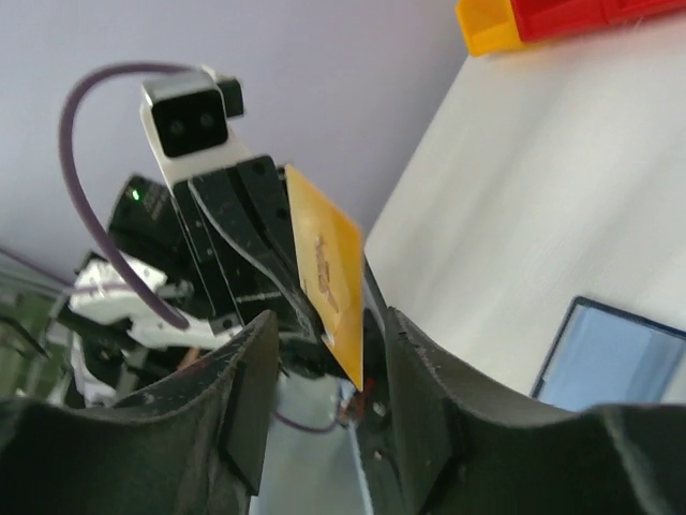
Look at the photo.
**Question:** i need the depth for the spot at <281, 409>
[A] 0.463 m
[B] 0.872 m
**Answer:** [B]

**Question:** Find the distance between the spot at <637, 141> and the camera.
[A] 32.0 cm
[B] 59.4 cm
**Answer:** [A]

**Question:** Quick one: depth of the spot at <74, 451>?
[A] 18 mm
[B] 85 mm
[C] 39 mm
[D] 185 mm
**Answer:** [C]

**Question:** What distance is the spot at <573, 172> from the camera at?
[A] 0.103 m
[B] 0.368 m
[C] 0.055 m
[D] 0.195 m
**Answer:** [B]

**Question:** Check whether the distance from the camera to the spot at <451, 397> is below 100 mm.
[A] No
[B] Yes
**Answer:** [B]

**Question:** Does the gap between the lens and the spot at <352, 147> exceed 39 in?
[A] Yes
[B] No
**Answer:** [B]

